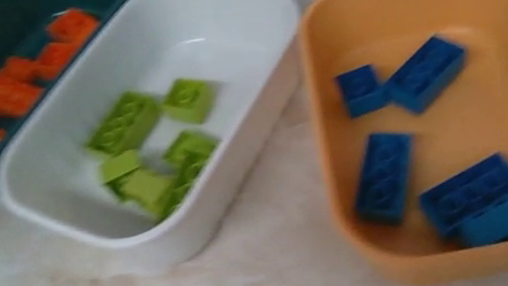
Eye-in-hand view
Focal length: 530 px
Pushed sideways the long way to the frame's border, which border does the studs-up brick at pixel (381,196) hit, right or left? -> Left.
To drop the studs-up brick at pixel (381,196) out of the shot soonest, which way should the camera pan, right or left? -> Left.
